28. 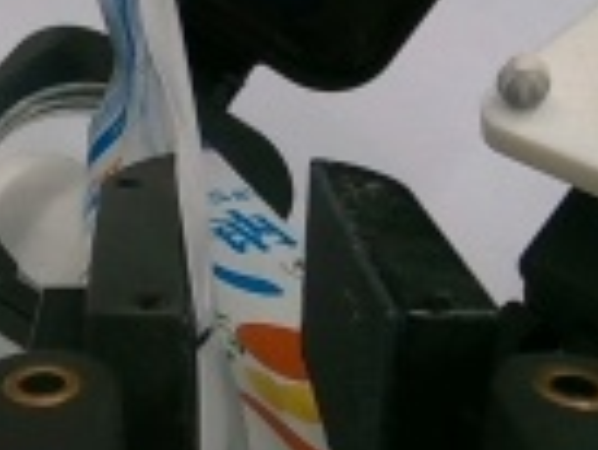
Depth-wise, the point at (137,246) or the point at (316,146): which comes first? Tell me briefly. The point at (137,246) is closer.
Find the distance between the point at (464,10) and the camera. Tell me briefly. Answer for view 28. 0.416 m.
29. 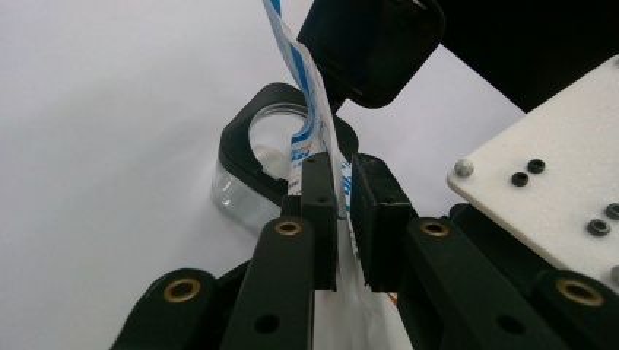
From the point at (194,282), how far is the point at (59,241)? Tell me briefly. My estimate is 0.194 m.
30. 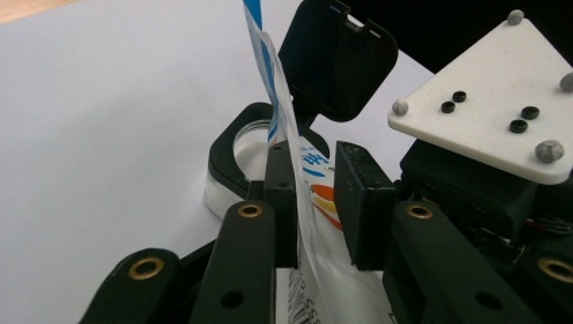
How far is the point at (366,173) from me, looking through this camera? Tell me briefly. The point at (366,173) sits about 0.085 m away.
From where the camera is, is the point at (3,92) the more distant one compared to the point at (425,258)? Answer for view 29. Yes.
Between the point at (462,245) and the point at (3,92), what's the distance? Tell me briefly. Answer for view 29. ~0.307 m
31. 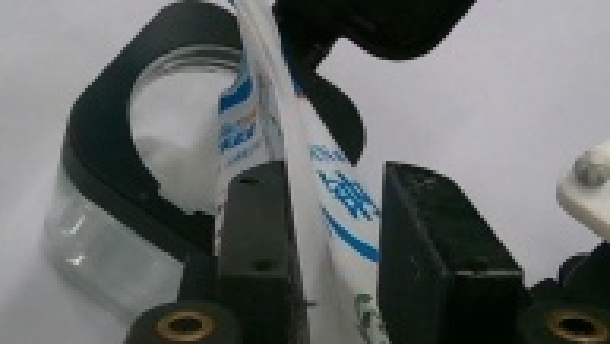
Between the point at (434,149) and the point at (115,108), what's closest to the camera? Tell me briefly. The point at (115,108), it seems.
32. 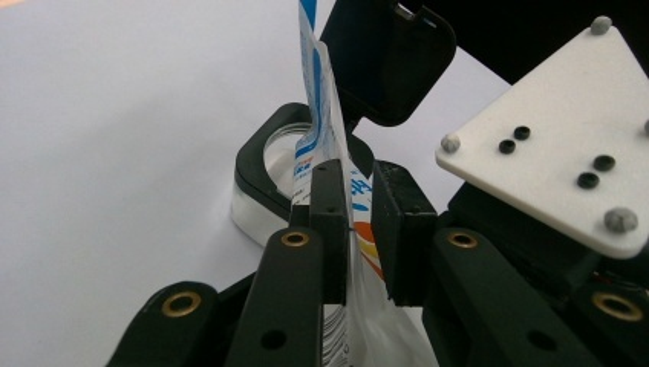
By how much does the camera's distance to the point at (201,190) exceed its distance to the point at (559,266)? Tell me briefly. I'd say 0.147 m.
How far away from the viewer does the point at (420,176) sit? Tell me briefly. 0.332 m.
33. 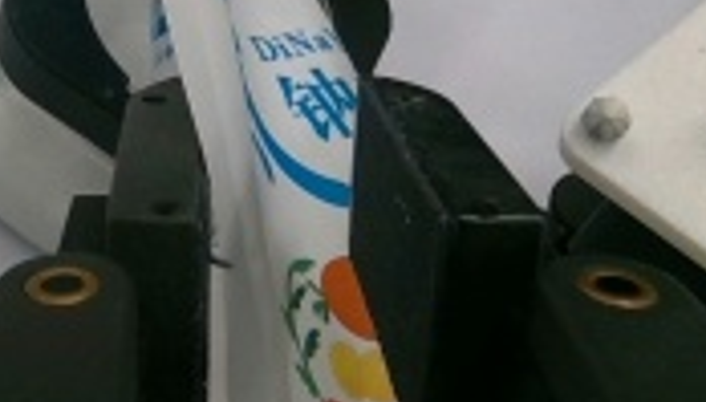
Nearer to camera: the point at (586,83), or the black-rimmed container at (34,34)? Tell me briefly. It's the black-rimmed container at (34,34).
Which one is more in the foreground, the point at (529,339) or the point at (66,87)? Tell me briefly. The point at (529,339).
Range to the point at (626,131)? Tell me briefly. About 0.118 m.
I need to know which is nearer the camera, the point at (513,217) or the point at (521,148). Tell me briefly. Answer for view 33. Looks like the point at (513,217).
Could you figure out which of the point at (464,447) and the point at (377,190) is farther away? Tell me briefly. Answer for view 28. The point at (377,190) sits farther back.
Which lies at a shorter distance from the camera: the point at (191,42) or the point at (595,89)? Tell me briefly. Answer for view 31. Going with the point at (191,42).
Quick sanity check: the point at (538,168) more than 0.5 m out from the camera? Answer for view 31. No.
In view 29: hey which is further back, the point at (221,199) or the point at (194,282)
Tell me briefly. The point at (221,199) is farther.
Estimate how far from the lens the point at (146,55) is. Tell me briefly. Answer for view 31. 0.193 m, roughly.
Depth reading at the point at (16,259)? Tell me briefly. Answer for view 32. The point at (16,259) sits about 0.204 m away.
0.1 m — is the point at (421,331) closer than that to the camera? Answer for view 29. Yes.
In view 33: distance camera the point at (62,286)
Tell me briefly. Looks like 0.072 m.
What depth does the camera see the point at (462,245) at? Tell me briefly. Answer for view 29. Its depth is about 0.067 m.
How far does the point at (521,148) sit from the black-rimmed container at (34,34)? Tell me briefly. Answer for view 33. approx 0.209 m
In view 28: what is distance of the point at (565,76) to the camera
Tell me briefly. Approximately 0.131 m.
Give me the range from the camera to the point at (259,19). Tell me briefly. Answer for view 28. The point at (259,19) sits about 0.221 m away.
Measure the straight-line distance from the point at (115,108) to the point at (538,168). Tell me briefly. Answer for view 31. Just about 0.251 m.
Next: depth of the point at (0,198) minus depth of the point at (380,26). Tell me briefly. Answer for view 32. It's 0.031 m farther away.
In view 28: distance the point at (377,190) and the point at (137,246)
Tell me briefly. Looks like 0.028 m.
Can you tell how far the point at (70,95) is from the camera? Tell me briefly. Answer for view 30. Its depth is about 0.273 m.
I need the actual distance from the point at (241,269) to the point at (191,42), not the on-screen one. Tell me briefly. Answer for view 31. Straight line: 0.134 m.
